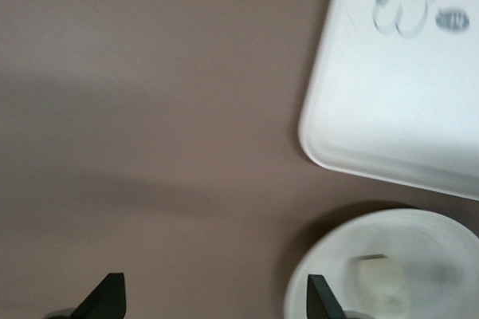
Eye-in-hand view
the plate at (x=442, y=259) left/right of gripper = Right.
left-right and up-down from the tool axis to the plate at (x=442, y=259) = Right: 8.5 in and down: 1.3 in.
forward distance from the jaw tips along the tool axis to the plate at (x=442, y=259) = 5.4 in.
